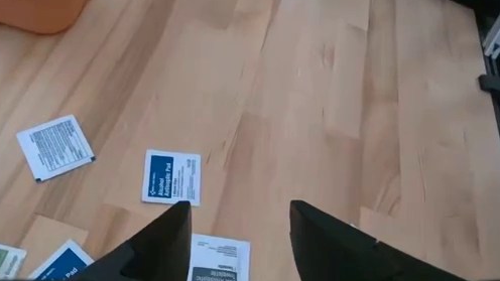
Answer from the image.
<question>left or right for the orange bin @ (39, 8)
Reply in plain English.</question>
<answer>From the hand's current position, the orange bin @ (39, 8) is to the left.</answer>
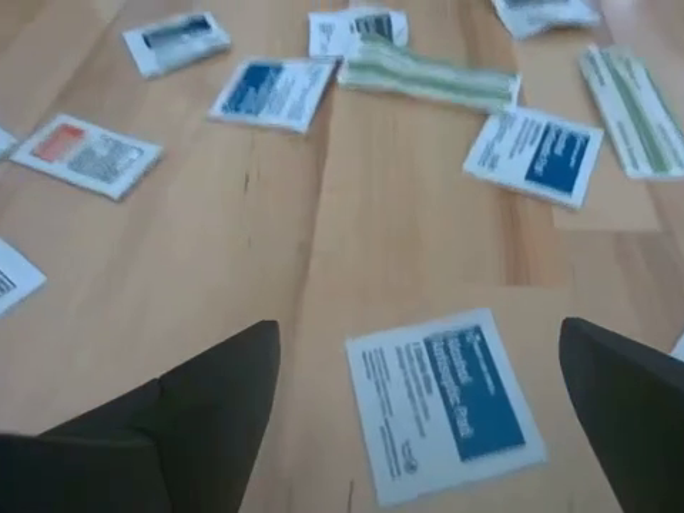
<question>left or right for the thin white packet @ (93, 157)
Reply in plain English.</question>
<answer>From the hand's current position, the thin white packet @ (93, 157) is to the left.</answer>
